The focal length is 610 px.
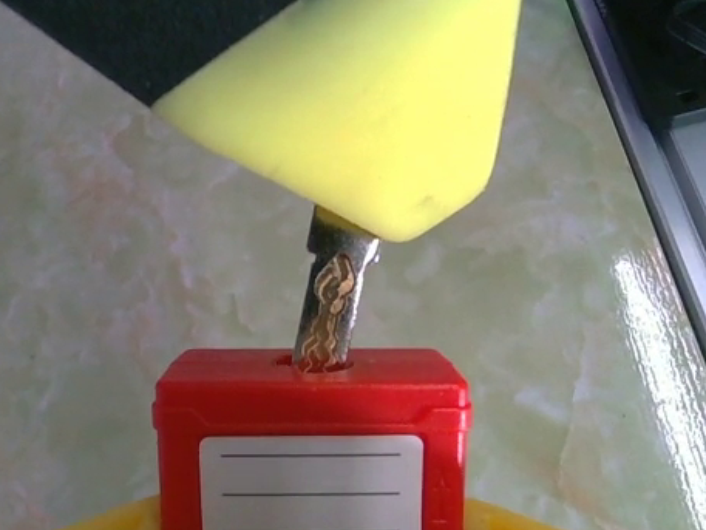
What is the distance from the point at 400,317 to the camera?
12.36 inches

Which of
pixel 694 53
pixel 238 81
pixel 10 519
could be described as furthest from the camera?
pixel 694 53

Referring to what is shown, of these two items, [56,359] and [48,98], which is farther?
[48,98]

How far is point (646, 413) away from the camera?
27.5 cm

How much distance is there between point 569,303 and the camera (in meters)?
0.301

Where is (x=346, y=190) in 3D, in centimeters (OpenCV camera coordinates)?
(-0.1, -0.8, 6.7)

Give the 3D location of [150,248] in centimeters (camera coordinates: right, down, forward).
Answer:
(-12.3, -1.0, 36.1)

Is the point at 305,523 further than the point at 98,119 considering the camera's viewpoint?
No

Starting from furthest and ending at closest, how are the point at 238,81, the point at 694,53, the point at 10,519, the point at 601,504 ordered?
the point at 694,53
the point at 10,519
the point at 601,504
the point at 238,81

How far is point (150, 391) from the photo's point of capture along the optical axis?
0.323m

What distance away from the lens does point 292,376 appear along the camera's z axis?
0.074 metres

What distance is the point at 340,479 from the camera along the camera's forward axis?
0.071 meters

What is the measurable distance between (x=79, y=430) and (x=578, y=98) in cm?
33.1

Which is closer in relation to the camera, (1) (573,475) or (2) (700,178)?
(1) (573,475)

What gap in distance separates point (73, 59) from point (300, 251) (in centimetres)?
25.1

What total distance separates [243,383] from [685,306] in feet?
0.914

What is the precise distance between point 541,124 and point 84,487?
317 millimetres

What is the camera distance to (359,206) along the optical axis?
7.0 centimetres

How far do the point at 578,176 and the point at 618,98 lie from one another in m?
0.054

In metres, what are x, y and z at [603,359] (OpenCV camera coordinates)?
(0.115, 0.044, 0.288)

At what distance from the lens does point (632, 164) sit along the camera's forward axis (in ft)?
1.079

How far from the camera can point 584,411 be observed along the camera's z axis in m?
0.280

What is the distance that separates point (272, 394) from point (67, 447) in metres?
0.302
